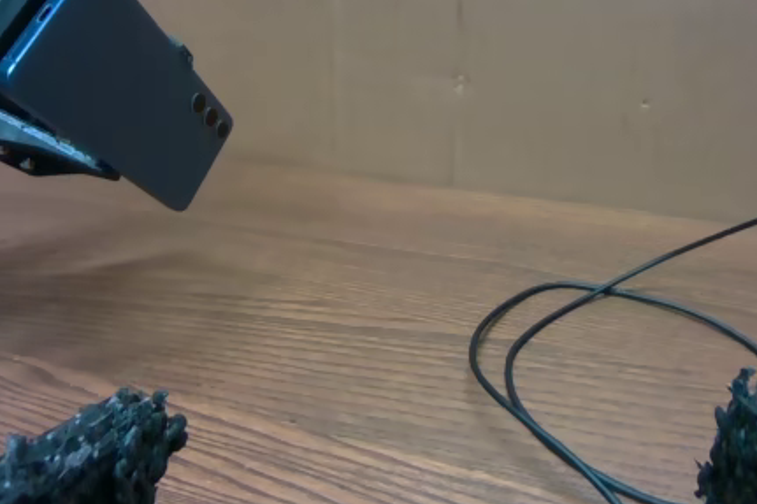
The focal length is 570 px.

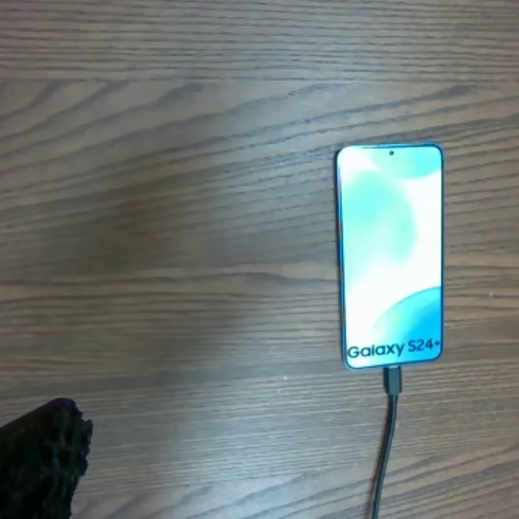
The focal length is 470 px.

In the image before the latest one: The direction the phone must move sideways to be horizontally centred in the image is right.
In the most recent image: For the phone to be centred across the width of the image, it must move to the left.
